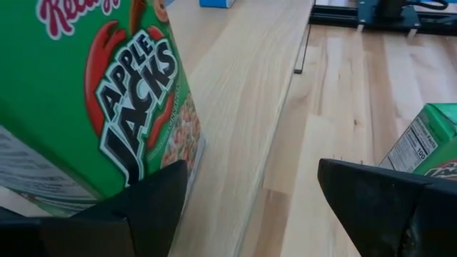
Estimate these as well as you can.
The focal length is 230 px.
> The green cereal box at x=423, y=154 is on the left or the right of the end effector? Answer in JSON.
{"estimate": "right"}
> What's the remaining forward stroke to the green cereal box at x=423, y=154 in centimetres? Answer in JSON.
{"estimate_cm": 9.8}
